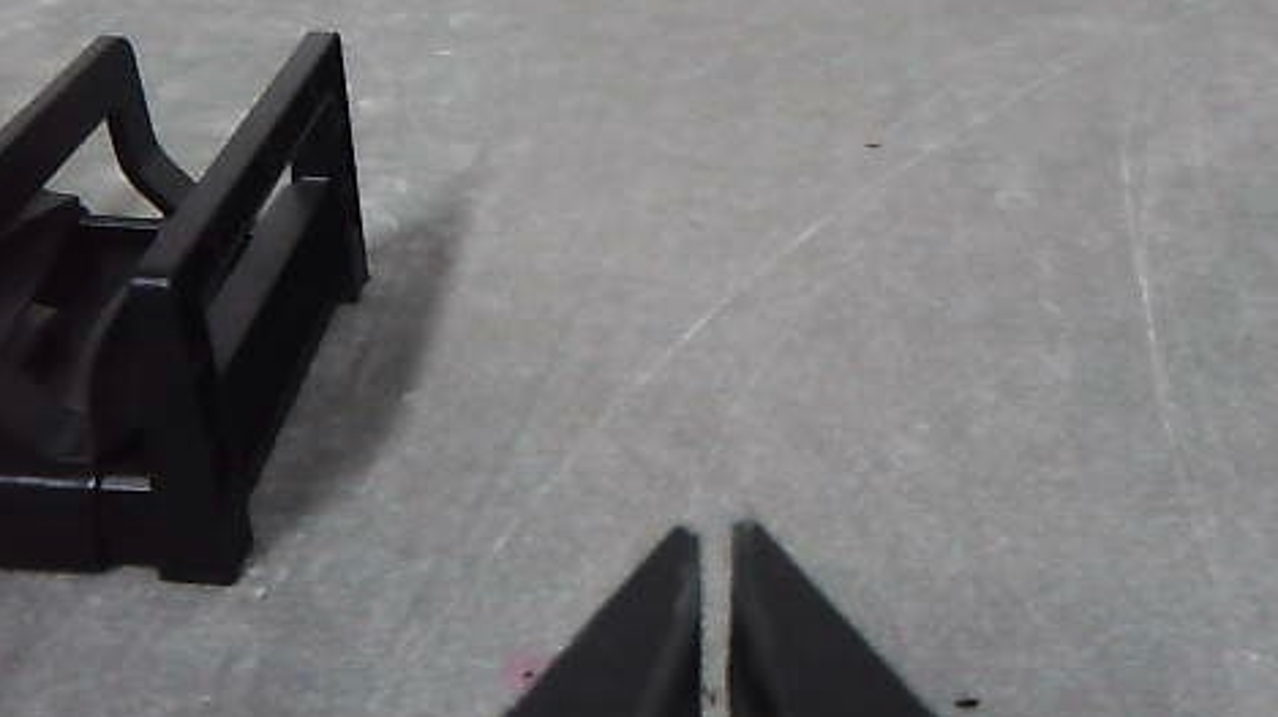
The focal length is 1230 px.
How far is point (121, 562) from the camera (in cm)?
26.8
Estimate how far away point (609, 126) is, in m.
0.453
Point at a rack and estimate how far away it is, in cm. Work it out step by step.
Location: (77, 317)
Edges: (84, 568), (95, 39)
Size in pixels = √((95 - 84)² + (568 - 39)²) = 529 px
Physical size ≈ 12.9 cm
Depth = focal length × physical size / size in pixels = 1230 × 12.9 / 529 = 30.0 cm
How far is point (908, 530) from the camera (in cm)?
29.2
